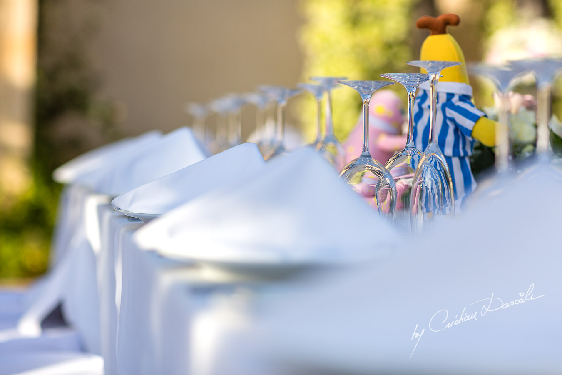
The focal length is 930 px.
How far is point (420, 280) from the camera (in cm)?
88.5
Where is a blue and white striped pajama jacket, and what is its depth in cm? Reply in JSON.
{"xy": [449, 130], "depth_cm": 143.0}
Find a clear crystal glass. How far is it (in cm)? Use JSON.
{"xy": [432, 163], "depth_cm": 118.8}
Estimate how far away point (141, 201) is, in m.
1.206
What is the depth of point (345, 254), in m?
0.906
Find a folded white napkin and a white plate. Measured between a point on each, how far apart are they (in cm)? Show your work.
Folded white napkin: at (275, 220), depth ≈ 93.0 cm
White plate: at (137, 215), depth ≈ 119.0 cm
Offset in the image plane ≈ 17.9 cm
Depth offset = 119.0 - 93.0 = 26.0 cm
Total distance = √(offset in the image plane² + depth offset²) = √(17.9² + 26.0²) = 31.6 cm
